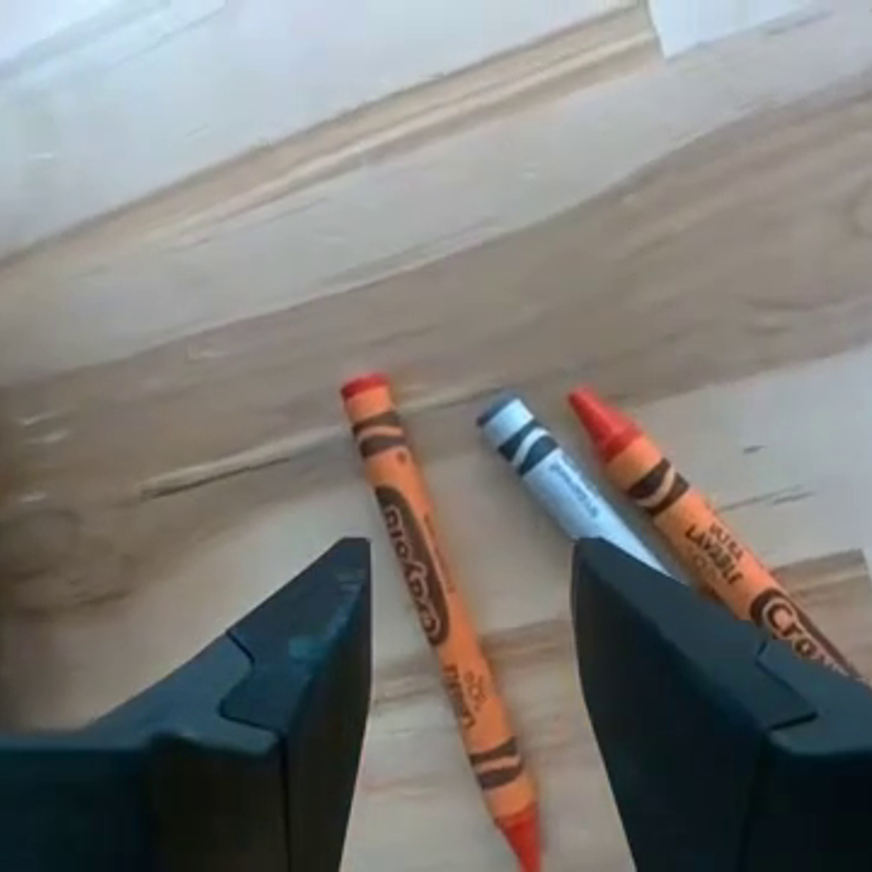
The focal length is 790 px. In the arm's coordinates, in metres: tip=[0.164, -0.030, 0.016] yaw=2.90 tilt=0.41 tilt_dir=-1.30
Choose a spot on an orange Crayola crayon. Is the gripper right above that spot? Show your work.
Orange Crayola crayon: at (396, 480)
Spot straight below the gripper: (504, 550)
Offset right in the picture ≈ -0.020 m
Offset up in the picture ≈ 0.013 m
Picture right, in the arm's axes = (cos(yaw), sin(yaw)) = (cos(2.90), sin(2.90)) = (-0.971, 0.239)
Picture up, in the arm's axes = (-sin(yaw), cos(yaw)) = (-0.239, -0.971)
Move = offset right · picture right + offset up · picture up = -0.020 · (-0.971, 0.239) + 0.013 · (-0.239, -0.971) = (0.016, -0.017) m
Target = tip + move = (0.164, -0.030) + (0.016, -0.017) = (0.180, -0.047) m
Length of the move = √(0.016² + (-0.017)²) = 0.023 m
Lined up (within 0.02 m)? 0.023 ≥ 0.02, so no
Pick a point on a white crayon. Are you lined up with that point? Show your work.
White crayon: at (519, 439)
Spot straight below the gripper: (504, 550)
Offset right in the picture ≈ 0.003 m
Offset up in the picture ≈ 0.020 m
Picture right, in the arm's axes = (cos(yaw), sin(yaw)) = (cos(2.90), sin(2.90)) = (-0.971, 0.239)
Picture up, in the arm's axes = (-sin(yaw), cos(yaw)) = (-0.239, -0.971)
Move = offset right · picture right + offset up · picture up = 0.003 · (-0.971, 0.239) + 0.020 · (-0.239, -0.971) = (-0.008, -0.019) m
Target = tip + move = (0.164, -0.030) + (-0.008, -0.019) = (0.156, -0.049) m
Length of the move = √((-0.008)² + (-0.019)²) = 0.021 m
Lined up (within 0.02 m)? 0.021 ≥ 0.02, so no
